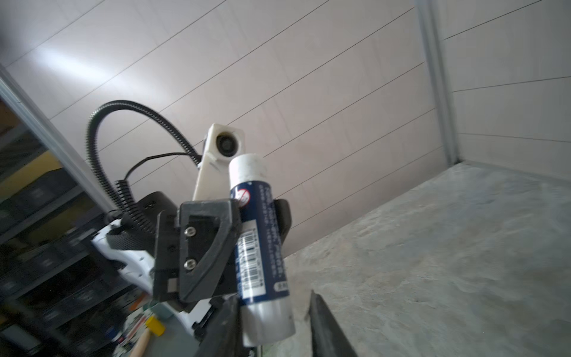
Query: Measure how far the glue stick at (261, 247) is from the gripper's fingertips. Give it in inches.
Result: roughly 1 in
